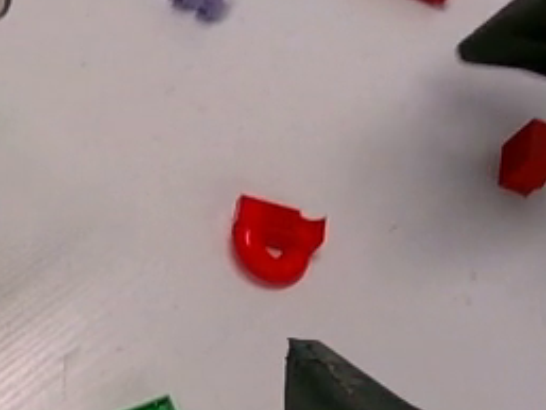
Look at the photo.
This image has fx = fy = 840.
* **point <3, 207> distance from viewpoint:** 41.5 centimetres.
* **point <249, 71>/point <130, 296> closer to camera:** Point <130, 296>.
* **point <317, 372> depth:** 12.6 centimetres.
